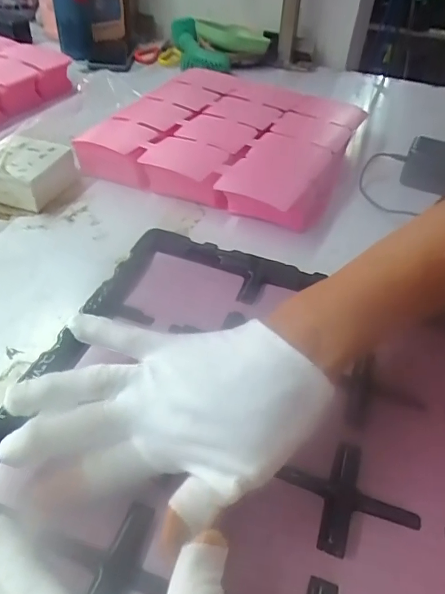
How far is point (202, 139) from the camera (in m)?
0.588
